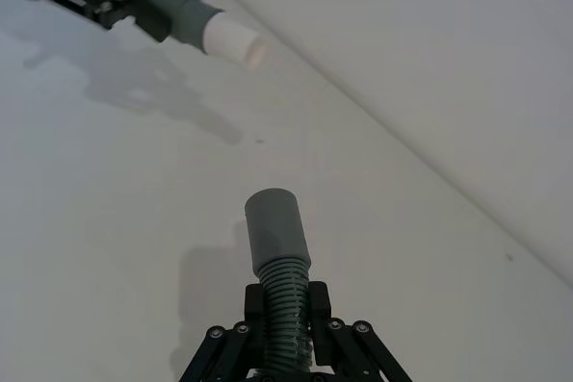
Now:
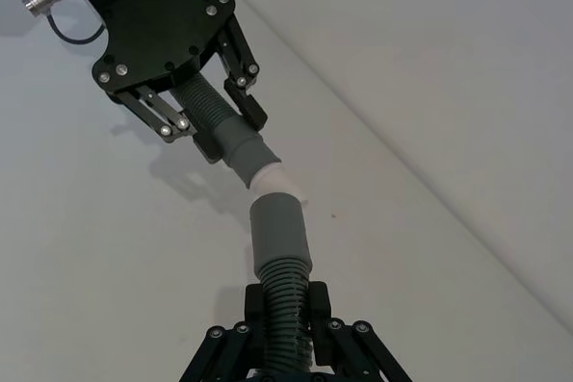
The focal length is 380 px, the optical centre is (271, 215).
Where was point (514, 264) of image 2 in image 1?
[449, 166]
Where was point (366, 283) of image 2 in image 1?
[301, 201]
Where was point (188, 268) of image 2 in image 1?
[93, 208]
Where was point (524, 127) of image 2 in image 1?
[448, 17]
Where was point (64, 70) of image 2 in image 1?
out of view
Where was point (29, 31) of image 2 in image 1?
out of view
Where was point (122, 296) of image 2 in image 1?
[11, 249]
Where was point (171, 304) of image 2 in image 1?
[76, 249]
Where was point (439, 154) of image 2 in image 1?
[366, 61]
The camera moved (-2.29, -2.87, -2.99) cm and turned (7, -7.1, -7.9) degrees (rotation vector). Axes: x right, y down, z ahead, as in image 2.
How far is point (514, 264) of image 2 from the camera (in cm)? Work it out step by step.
Match in image 1: (449, 166)
Lens distortion: small
With the camera's turn undone = (449, 166) rotated by (-7, 7.1, 7.9) degrees = (511, 241)
Shift in y = 241 - 264 = -23 px
Pixels from centre = 241 - 215 = 26 px
Depth = (focal length * move down - pixels from centre * move ahead) / shift = (380 * (-2.87) - 26 * (-2.99)) / (-23) = (-1090.6 - (-77.74)) / (-23) = -1012.86 / (-23) = 44.0 cm
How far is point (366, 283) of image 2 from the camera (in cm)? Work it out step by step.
Match in image 1: (301, 201)
Lens distortion: small
With the camera's turn undone = (301, 201) rotated by (-7, 7.1, 7.9) degrees = (348, 255)
Shift in y = 255 - 283 = -28 px
Pixels from centre = 255 - 215 = 40 px
Depth = (focal length * move down - pixels from centre * move ahead) / shift = (380 * (-2.87) - 40 * (-2.99)) / (-28) = (-1090.6 - (-119.6)) / (-28) = -971 / (-28) = 34.7 cm
